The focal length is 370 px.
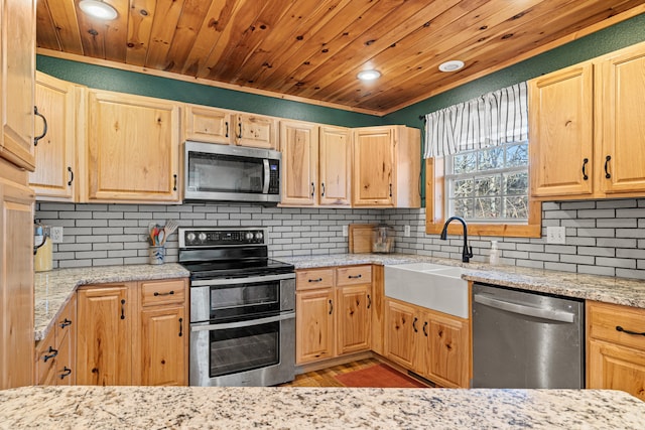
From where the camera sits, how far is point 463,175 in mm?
3375

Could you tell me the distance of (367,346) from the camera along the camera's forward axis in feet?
10.8

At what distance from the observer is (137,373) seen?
2377 millimetres

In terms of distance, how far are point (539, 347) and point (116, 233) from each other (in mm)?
2971

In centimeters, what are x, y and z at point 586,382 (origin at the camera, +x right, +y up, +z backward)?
(131, -83, -183)

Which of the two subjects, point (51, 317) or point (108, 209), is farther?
point (108, 209)

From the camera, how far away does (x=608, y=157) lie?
2020 millimetres

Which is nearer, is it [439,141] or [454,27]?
[454,27]

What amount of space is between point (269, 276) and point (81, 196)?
1.40 m

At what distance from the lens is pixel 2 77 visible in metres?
0.76

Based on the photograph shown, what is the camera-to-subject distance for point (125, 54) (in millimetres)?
2705

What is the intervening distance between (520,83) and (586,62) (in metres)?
0.66

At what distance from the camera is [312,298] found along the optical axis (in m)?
3.04

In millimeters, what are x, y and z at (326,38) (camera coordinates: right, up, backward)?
(24, 1189, -2479)

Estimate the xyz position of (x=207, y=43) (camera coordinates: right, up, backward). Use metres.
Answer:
(-0.79, 1.18, -2.53)

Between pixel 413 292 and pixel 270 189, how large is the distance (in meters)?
1.42

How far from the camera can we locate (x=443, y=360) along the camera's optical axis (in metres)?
2.60

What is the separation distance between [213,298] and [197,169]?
0.97 m

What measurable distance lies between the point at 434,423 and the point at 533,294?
1805 mm

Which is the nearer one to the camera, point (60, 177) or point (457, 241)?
point (60, 177)

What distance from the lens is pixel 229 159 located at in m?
2.93

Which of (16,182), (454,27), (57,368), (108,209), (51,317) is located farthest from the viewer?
(108,209)

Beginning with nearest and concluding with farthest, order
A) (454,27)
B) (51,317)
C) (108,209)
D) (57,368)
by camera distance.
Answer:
(51,317), (57,368), (454,27), (108,209)
